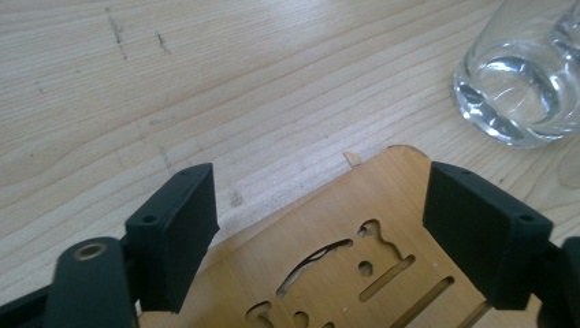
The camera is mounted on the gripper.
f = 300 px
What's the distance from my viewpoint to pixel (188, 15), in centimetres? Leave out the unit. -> 17.4
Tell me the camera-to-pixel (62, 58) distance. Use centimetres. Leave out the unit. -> 15.5
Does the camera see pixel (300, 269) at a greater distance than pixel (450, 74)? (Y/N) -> N
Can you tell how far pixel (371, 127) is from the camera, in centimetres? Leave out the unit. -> 15.3
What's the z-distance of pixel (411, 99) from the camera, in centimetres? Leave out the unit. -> 16.2
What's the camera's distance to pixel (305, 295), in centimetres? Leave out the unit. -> 11.2
